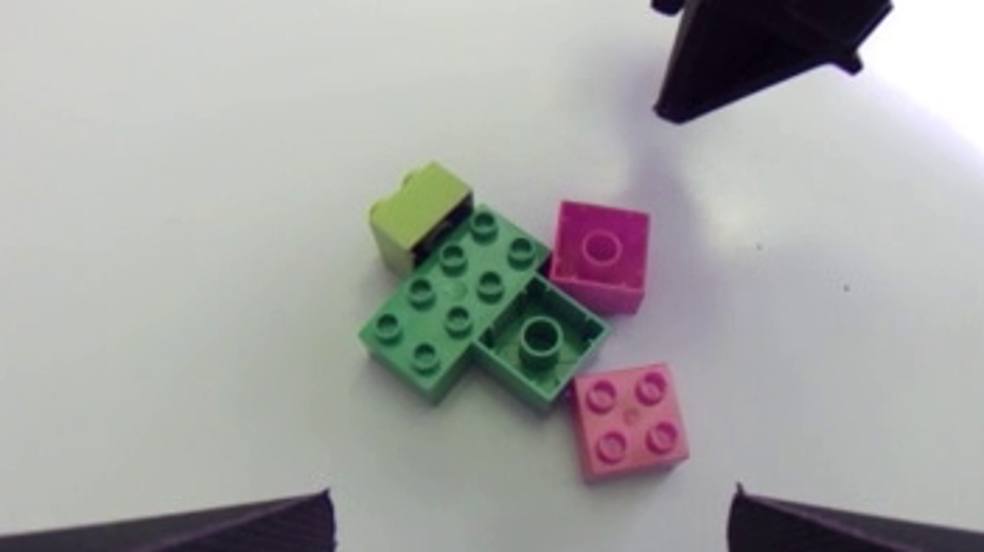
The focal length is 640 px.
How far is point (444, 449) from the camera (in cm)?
20.7
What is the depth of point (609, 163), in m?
0.248
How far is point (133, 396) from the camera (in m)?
0.210
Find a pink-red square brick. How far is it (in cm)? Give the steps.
Position in the image: (626, 402)
Opposite edges: (577, 430), (679, 412)
Size in the image = sqrt((679 - 577)^2 + (430 - 412)^2) = 104 px
Actual size: about 3.3 cm
Distance = focal length * actual size / size in the image = 640 * 3.3 / 104 = 20.3 cm
